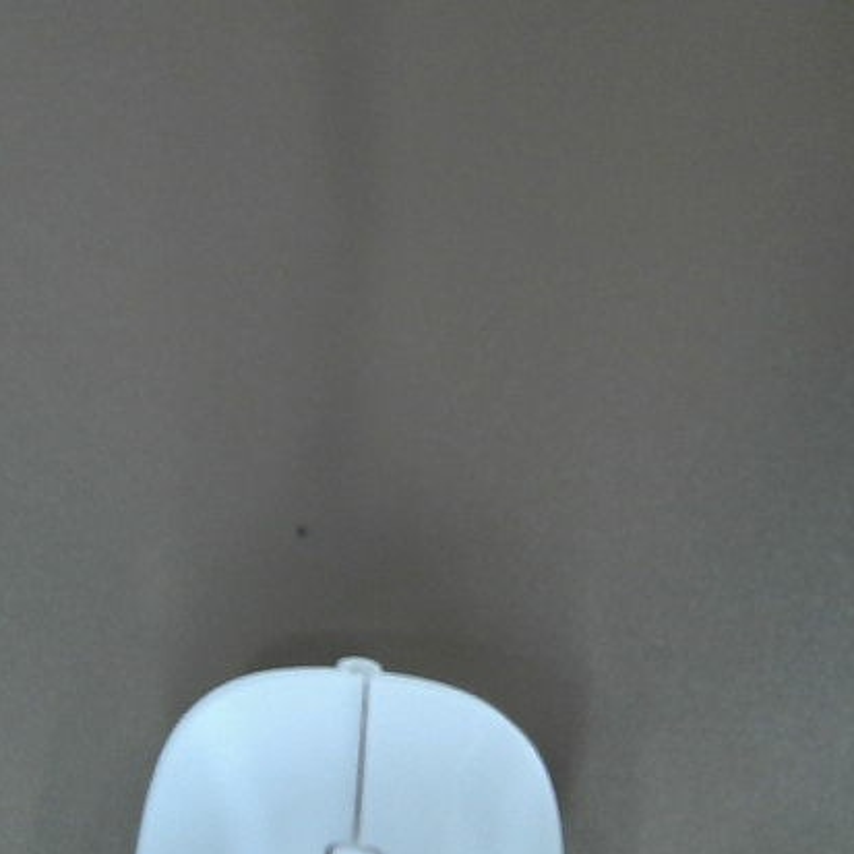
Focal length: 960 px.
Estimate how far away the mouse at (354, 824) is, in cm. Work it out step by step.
Real size: about 6.0 cm
Opposite edges: (141, 824), (559, 824)
Size in the image = 559 - 141 = 418 px
Distance = focal length * real size / size in the image = 960 * 6.0 / 418 = 13.8 cm
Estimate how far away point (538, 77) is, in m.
0.13
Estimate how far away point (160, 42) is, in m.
0.13
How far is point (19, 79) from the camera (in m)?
0.13
